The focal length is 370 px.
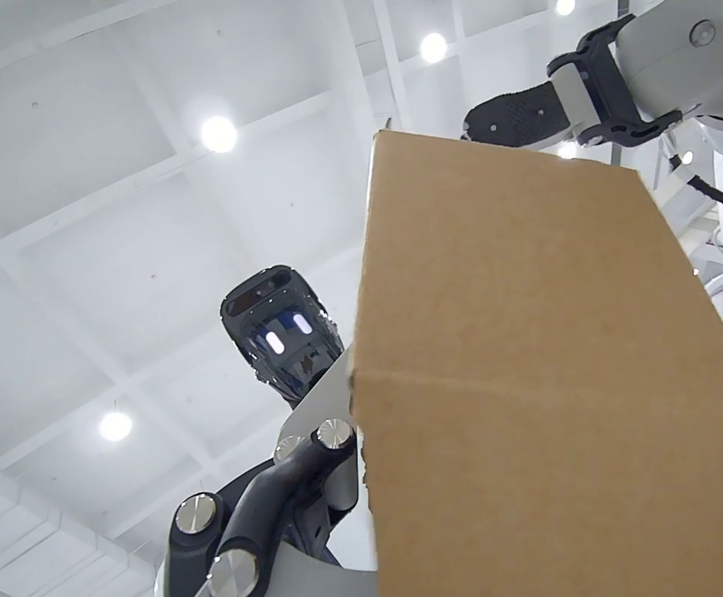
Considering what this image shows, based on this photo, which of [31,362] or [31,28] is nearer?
[31,28]

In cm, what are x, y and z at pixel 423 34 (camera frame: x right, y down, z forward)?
(59.9, -273.9, 383.4)

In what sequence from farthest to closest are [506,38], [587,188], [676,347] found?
[506,38]
[587,188]
[676,347]

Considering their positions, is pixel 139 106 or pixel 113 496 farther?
pixel 113 496

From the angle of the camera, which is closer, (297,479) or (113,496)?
(297,479)

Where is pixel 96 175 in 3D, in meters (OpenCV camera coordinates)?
(-2.382, -1.086, 3.365)

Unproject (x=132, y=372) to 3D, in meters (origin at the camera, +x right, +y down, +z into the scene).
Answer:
(-2.497, 0.797, 3.975)

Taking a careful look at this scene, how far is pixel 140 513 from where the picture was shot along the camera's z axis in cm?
443.2

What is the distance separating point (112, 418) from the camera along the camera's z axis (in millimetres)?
4031

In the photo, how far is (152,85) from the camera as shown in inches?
129.49

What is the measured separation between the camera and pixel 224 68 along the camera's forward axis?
3436 mm

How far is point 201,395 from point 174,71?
328.3cm

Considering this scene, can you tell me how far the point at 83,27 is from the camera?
299.5 centimetres

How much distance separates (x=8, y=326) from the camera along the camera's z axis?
3468mm

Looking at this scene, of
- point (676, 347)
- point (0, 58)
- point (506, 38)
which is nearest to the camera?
point (676, 347)

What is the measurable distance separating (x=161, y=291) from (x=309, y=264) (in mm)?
1511

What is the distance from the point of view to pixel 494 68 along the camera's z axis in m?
4.203

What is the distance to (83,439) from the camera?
4.015 m

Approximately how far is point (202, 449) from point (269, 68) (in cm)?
429.4

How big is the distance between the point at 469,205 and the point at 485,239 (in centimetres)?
1.2

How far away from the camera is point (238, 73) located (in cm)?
348.3

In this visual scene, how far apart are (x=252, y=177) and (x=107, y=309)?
6.365ft

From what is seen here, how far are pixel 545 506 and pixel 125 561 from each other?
249.36 inches
